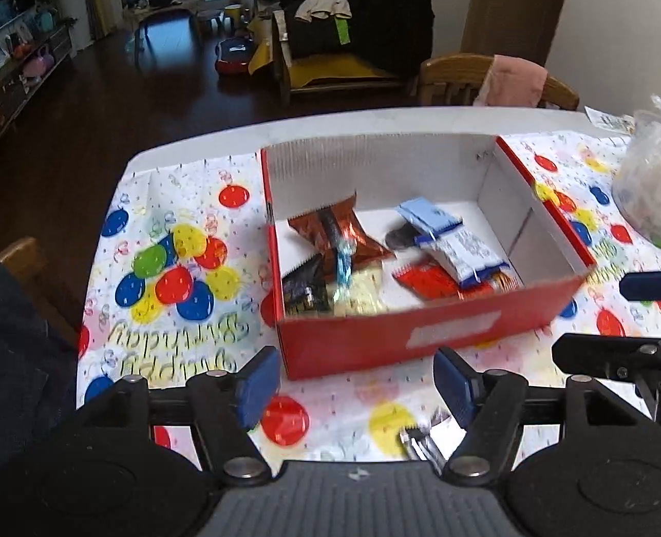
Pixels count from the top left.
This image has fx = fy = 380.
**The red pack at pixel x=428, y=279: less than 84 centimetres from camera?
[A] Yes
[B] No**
A

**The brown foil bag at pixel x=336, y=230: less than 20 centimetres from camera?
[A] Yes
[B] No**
B

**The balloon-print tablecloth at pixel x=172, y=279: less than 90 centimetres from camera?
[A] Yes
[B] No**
A

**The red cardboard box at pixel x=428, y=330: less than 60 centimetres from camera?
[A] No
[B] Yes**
B

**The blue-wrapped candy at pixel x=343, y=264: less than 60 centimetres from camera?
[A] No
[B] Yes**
B

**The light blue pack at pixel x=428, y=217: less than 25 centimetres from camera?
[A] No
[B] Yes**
A

